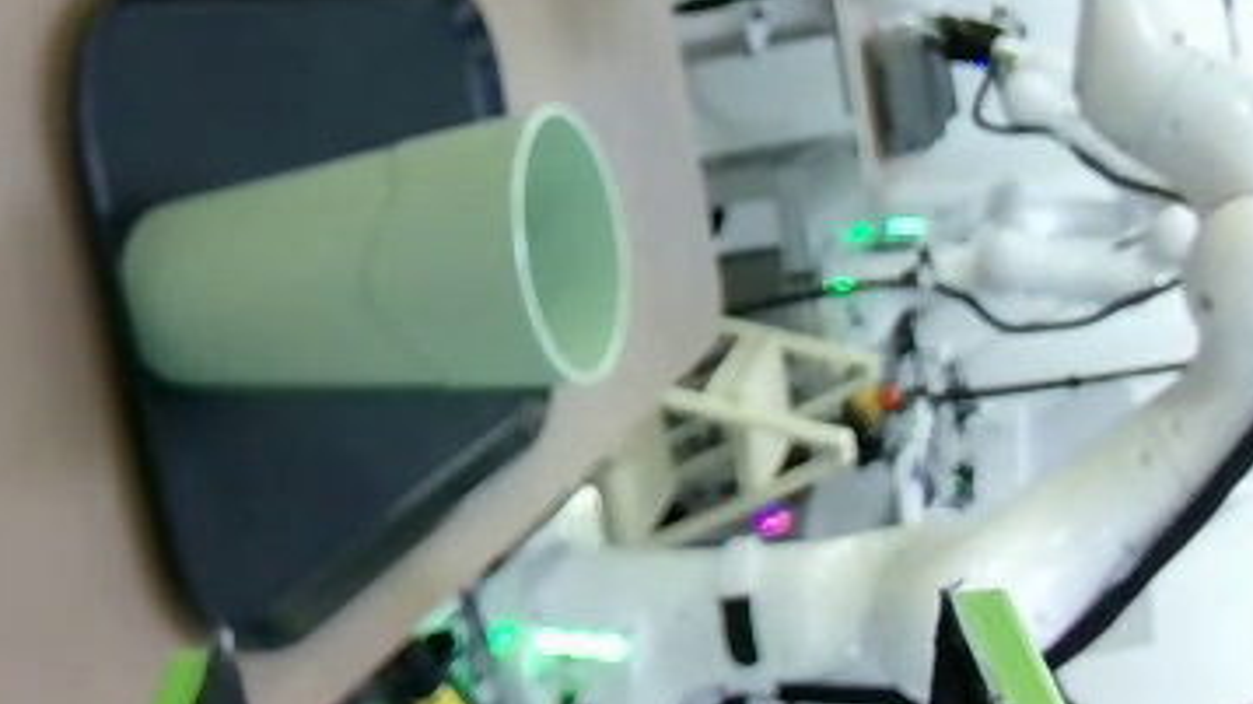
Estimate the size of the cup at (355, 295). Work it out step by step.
True size: about 17.1 cm
Endpoints: (137, 347), (621, 232)
Size in the image = sqrt((621 - 137)^2 + (347 - 232)^2) = 497 px
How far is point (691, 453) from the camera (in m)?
2.410
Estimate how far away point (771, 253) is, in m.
2.604
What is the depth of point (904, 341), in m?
2.660
